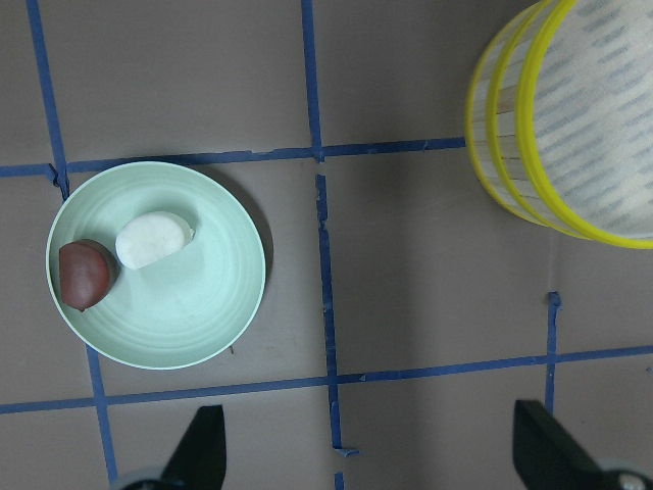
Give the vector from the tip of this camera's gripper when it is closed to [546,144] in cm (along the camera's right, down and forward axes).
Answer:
(16.1, -13.9, 21.7)

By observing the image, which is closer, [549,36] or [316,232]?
[549,36]

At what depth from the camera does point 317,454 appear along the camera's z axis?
52.1cm

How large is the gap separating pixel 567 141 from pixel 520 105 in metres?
0.061

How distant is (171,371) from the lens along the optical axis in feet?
1.609

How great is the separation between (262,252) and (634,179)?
12.83 inches

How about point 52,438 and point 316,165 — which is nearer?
point 316,165

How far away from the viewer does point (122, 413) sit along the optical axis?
0.495m

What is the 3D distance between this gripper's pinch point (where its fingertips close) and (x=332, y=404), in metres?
0.367

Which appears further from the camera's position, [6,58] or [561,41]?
[6,58]

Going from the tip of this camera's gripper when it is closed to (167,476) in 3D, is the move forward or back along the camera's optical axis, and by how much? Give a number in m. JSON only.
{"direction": "back", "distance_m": 0.048}

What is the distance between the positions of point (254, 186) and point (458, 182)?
0.663 ft

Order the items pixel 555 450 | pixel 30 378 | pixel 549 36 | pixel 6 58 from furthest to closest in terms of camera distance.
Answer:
pixel 30 378 → pixel 6 58 → pixel 549 36 → pixel 555 450

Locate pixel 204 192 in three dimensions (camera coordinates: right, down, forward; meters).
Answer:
(-0.117, -0.051, 0.443)

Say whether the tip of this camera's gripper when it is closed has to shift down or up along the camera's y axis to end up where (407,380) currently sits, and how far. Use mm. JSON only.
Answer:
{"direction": "down", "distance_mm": 86}

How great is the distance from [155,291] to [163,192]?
9.9 cm

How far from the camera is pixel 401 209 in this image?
0.474 metres

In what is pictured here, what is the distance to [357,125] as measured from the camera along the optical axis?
455 millimetres

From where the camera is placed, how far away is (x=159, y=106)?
1.440ft

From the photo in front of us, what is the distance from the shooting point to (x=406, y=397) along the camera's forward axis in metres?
0.514

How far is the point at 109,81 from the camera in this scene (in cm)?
43.1

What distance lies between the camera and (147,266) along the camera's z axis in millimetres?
465

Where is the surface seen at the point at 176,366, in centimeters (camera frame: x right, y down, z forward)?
(-15.2, 11.9, 46.8)

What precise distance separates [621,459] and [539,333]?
19.8 cm

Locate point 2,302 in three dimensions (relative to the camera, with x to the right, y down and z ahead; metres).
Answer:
(-0.321, 0.055, 0.464)

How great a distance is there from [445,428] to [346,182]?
0.963ft

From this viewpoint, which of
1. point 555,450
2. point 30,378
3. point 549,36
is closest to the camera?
point 555,450
